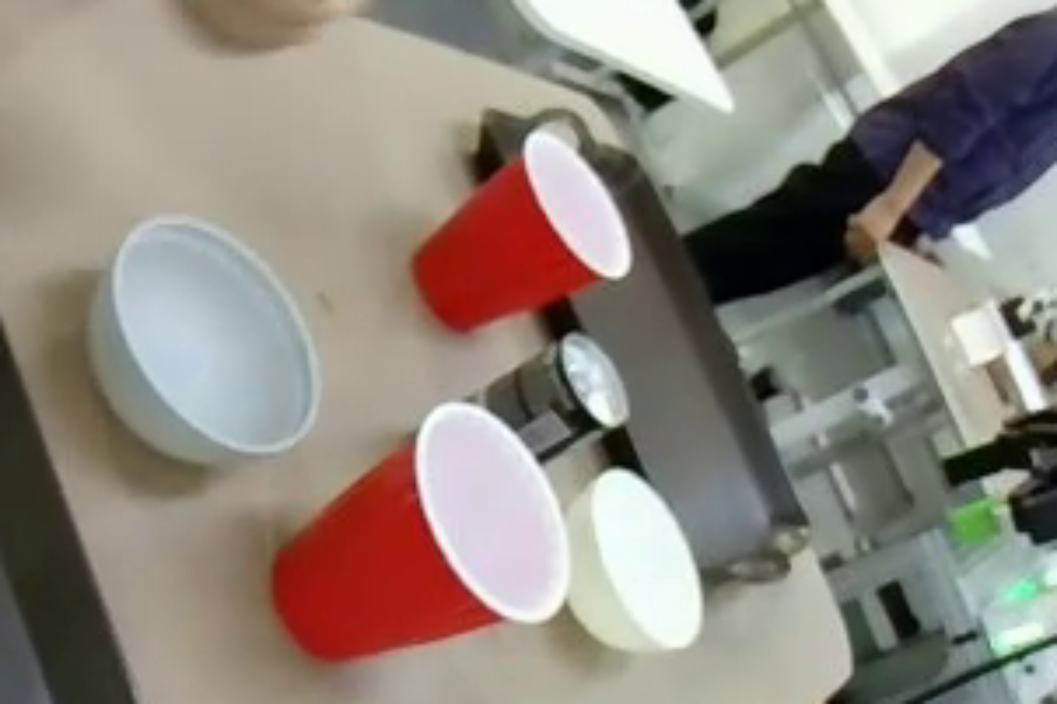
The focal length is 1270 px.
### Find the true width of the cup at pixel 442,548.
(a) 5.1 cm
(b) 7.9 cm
b

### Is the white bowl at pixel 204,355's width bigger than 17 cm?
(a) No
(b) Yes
a

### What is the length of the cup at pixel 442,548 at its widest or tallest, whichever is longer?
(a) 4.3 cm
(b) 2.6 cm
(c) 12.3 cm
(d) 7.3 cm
c

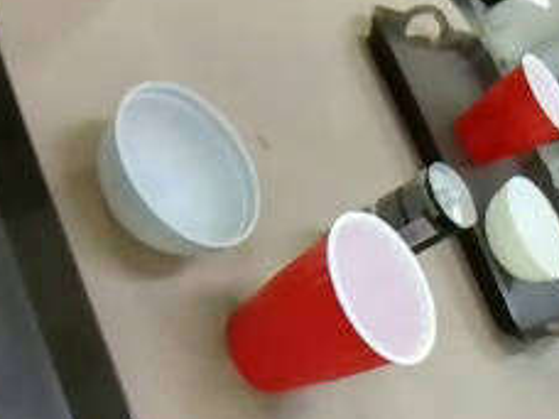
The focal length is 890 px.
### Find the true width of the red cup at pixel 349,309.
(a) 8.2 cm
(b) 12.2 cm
a

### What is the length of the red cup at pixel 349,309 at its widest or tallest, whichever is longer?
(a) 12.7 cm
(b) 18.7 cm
a

